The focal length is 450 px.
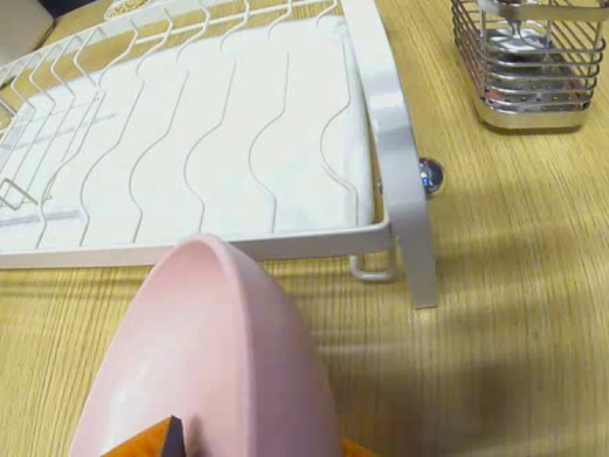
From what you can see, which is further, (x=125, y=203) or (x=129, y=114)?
(x=129, y=114)

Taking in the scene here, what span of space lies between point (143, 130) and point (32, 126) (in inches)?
6.14

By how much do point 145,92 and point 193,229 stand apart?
17.4 cm

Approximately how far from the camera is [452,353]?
0.180 m

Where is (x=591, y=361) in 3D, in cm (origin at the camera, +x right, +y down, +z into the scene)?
(13.0, 6.4, 16.0)

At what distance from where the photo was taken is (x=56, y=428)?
193 mm

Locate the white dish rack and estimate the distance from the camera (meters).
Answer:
(152, 144), 0.295 meters

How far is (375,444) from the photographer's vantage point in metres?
0.166

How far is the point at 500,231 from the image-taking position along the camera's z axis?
0.671ft

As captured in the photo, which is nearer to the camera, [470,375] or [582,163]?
[470,375]

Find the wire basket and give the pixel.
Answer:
[530,56]

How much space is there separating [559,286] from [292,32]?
0.933 ft

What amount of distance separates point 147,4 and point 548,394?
580mm

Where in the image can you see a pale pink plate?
(221, 418)

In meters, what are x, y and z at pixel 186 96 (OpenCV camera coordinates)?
(-0.086, -0.116, 0.318)

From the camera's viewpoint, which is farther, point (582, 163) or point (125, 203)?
point (125, 203)

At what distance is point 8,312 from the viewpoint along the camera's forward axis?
24.6 cm

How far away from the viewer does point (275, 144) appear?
0.267m

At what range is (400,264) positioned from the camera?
20.7 centimetres

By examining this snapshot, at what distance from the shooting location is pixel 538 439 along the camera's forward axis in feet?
0.489
